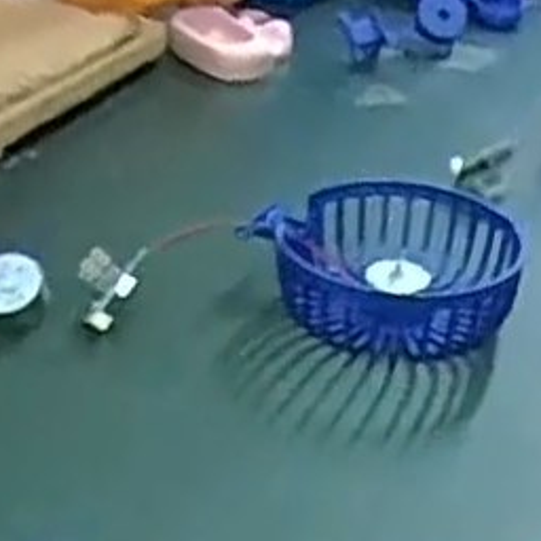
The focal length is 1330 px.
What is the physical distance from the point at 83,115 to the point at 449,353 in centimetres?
24.6

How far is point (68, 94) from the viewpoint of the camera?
0.616 metres

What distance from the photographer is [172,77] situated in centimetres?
69.1

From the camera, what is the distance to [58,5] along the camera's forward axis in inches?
27.13

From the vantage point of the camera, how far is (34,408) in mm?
451

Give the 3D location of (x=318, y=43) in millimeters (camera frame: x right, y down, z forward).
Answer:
(26, -122, 713)

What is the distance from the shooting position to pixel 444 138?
0.702 m

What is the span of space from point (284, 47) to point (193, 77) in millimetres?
55

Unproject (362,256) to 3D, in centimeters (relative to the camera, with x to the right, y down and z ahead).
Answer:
(3.6, -0.5, 51.8)

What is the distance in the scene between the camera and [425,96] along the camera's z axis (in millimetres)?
710

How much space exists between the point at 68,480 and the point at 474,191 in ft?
0.798

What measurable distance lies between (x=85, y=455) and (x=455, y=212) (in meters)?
0.170

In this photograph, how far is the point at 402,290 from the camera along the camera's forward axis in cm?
48.6

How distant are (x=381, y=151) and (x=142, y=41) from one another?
13.5cm

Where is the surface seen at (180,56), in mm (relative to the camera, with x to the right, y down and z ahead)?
(-46, -111, 690)

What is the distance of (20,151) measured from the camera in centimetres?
58.6

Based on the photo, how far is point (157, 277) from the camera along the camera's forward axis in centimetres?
48.1
